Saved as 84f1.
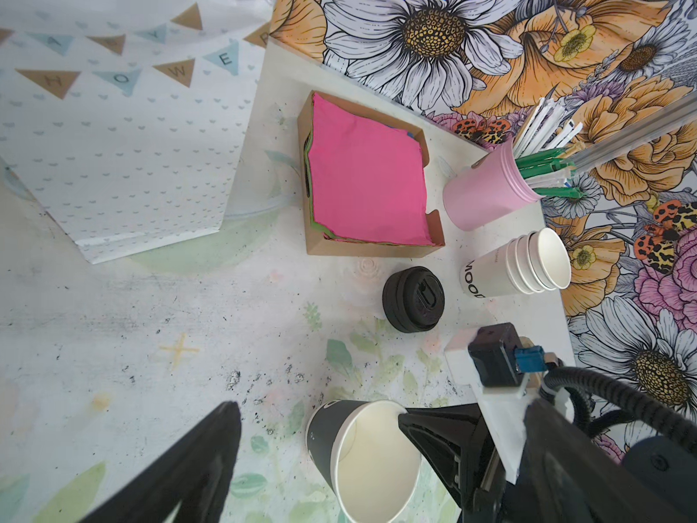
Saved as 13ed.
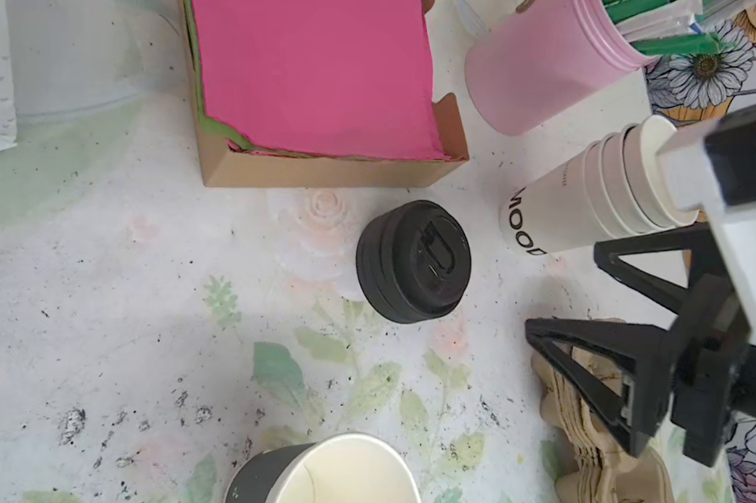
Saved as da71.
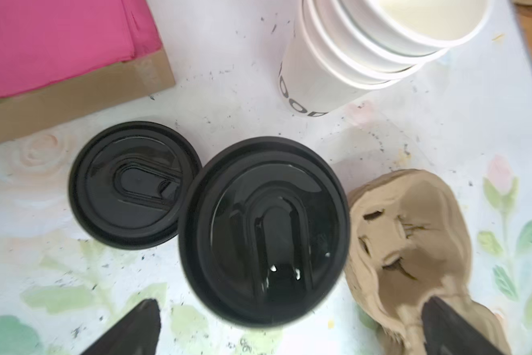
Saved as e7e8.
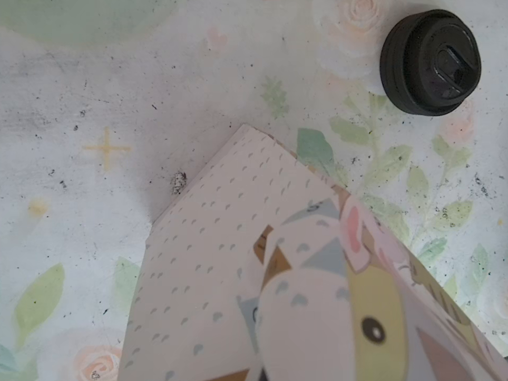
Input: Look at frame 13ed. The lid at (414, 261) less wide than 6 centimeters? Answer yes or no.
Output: no
